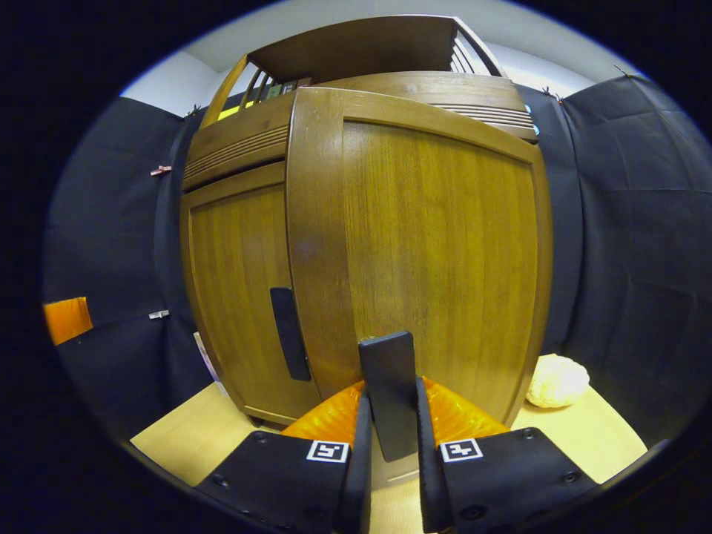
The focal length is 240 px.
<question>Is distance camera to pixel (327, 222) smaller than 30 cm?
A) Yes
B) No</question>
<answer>A</answer>
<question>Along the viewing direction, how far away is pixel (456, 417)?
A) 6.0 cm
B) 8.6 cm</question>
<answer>B</answer>
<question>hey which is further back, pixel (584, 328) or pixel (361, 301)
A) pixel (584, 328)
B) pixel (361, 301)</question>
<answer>A</answer>
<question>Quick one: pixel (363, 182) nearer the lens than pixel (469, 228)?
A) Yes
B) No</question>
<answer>A</answer>
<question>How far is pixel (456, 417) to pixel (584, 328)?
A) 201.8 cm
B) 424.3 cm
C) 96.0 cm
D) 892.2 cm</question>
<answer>C</answer>
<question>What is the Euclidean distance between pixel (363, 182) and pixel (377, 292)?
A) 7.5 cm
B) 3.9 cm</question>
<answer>A</answer>
